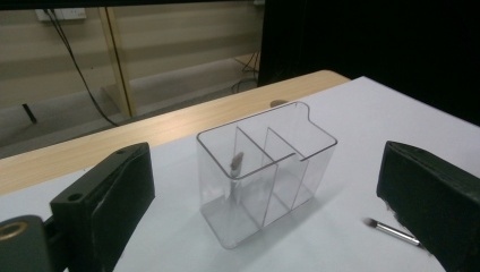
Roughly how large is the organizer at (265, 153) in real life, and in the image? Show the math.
True size ≈ 14.2 cm
Opposite edges: (201, 200), (317, 126)
Size in pixels = √((317 - 201)² + (200 - 126)²) = 138 px
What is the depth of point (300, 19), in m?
1.353
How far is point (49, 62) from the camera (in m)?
1.085
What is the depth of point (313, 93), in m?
0.550
